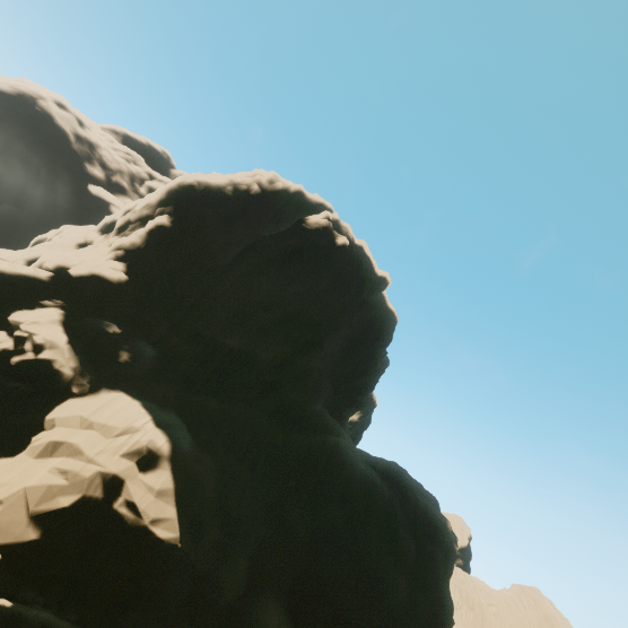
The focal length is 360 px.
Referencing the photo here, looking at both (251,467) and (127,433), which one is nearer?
(127,433)

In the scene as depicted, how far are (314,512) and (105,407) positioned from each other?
19.3m

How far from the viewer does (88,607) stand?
18.4m

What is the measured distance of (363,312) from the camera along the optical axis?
1718 inches

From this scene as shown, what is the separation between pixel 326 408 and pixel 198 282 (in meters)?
21.4

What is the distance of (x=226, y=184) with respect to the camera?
32633mm

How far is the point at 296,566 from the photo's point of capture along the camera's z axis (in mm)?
27821

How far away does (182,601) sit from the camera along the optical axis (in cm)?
2001

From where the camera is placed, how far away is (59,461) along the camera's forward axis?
1851 cm

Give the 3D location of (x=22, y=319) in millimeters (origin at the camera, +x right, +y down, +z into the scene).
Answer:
(-16796, 293, 21832)

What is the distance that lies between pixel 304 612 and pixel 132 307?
25.4m

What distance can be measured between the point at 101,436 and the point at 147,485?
3.66 m

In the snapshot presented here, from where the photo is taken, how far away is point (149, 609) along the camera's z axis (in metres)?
18.9

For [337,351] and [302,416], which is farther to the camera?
[337,351]

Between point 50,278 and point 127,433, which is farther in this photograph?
point 50,278

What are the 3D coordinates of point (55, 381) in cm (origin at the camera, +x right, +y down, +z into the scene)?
(-1456, 381, 2131)

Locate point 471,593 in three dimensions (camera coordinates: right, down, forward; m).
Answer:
(32.63, 57.71, 72.77)

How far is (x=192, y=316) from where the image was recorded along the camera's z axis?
32.7 meters

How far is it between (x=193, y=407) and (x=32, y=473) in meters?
11.2

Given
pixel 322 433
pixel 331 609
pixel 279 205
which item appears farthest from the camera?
pixel 322 433

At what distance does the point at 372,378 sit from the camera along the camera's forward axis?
155 feet

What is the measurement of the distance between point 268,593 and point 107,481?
14250mm

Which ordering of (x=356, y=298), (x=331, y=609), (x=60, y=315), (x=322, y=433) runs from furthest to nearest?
(x=356, y=298) → (x=322, y=433) → (x=331, y=609) → (x=60, y=315)
